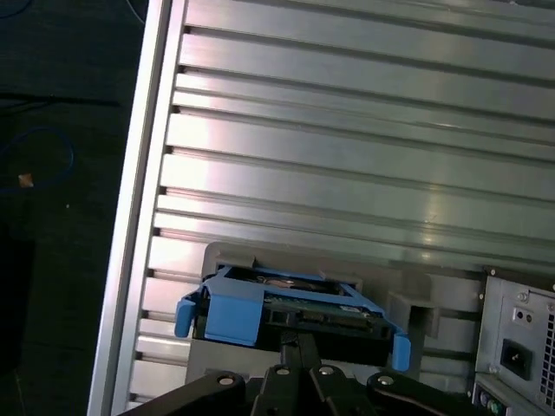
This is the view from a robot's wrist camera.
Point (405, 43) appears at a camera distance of 33.5 centimeters.
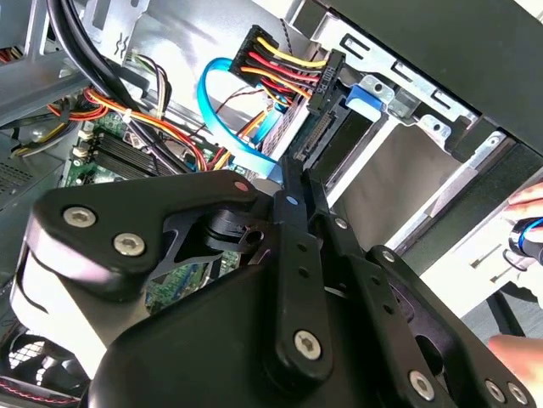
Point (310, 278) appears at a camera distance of 8.2 centimeters.
